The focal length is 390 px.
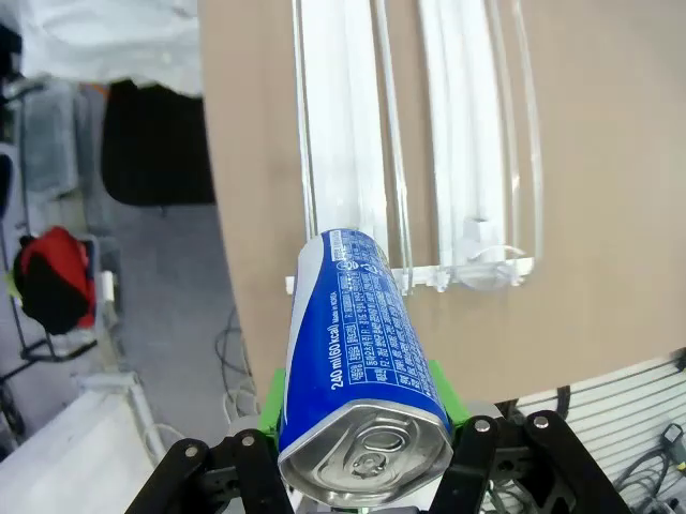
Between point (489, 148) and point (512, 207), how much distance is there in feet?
0.209

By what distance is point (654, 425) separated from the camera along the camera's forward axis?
0.577 metres

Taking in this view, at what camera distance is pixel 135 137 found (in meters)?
0.798

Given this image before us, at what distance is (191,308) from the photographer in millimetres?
1321

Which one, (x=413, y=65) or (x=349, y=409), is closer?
(x=349, y=409)

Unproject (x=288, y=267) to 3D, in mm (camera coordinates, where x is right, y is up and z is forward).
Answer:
(-60, 10, 374)

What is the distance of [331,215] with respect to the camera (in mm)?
356

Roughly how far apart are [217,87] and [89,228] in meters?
1.275

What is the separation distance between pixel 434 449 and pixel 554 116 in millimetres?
368

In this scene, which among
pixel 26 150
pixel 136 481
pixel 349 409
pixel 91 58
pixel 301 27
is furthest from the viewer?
pixel 136 481

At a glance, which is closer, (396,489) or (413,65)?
(396,489)

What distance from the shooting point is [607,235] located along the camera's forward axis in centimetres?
36.6

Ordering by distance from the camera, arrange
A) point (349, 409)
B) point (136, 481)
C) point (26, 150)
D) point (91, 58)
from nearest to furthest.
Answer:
point (349, 409) < point (91, 58) < point (26, 150) < point (136, 481)

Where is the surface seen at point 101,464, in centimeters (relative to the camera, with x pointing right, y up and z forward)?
(-92.4, -69.3, 110.9)

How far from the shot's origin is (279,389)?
0.129 metres

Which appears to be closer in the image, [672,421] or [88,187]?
[672,421]

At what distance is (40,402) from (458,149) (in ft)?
6.927

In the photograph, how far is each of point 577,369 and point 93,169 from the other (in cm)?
157.5

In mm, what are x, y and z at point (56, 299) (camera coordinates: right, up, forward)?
(-1007, -76, 1057)

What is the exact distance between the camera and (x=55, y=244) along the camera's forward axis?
1019 millimetres

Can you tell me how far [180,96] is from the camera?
77.8cm

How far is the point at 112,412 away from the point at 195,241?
763 millimetres

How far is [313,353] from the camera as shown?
0.398 ft
